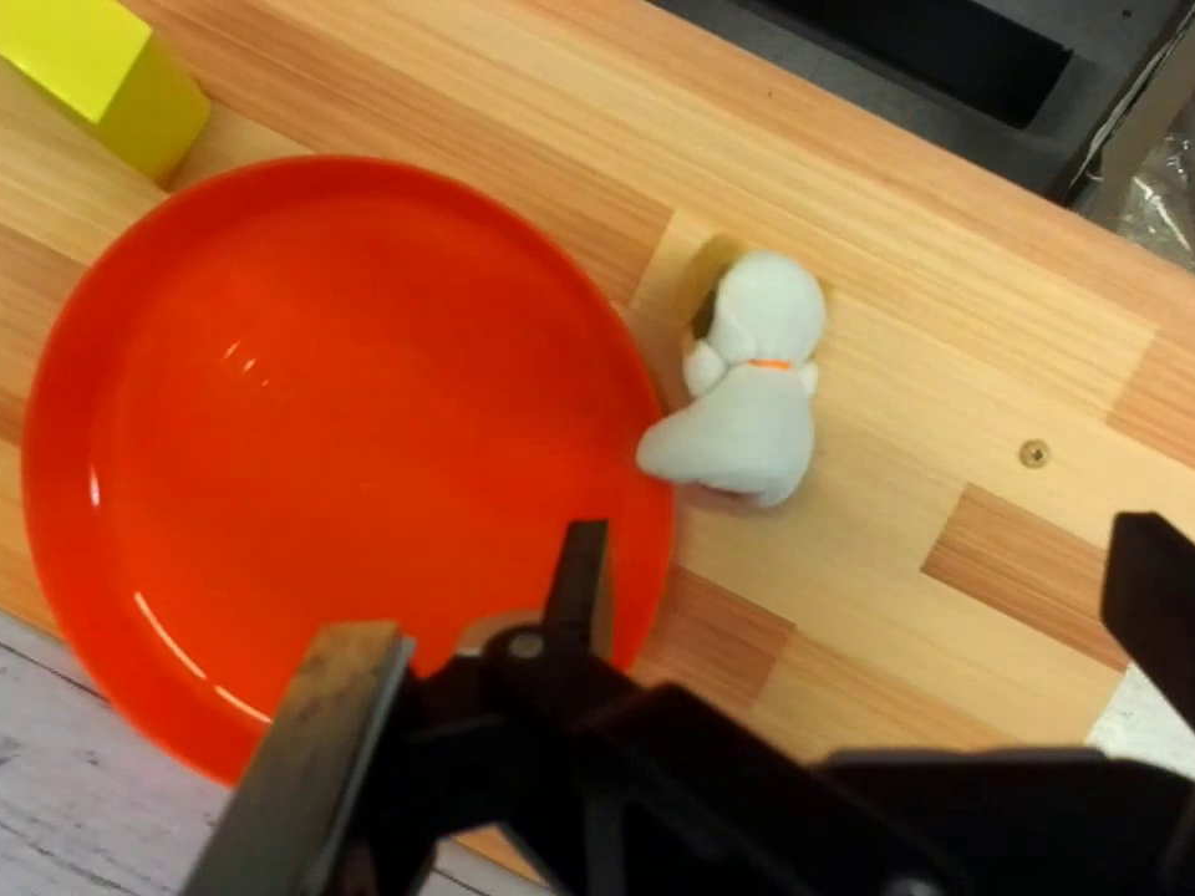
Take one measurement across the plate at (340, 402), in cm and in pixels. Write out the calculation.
Physical size ~ 17.9 cm
Opposite edges: (28, 538), (639, 355)
Size in pixels = sqrt((639 - 28)**2 + (538 - 355)**2) = 638 px
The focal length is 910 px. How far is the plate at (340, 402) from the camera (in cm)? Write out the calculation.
Depth = focal length * physical size / size in pixels = 910 * 17.9 / 638 = 25.5 cm
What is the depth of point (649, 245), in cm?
26.4
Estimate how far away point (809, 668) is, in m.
0.276
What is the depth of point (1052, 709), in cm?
27.2
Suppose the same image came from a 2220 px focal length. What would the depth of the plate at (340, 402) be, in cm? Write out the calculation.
Depth = focal length * physical size / size in pixels = 2220 * 17.9 / 638 = 62.3 cm
